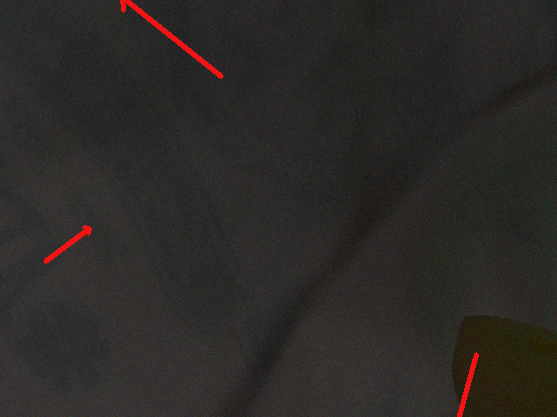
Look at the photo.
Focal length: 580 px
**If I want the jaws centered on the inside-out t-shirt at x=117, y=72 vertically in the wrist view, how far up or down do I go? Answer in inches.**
Up 1.0 inches.

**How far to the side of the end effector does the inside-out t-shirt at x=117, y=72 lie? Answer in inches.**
Left 1.0 inches.

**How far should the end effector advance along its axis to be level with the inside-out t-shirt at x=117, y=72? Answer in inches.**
2.5 inches.

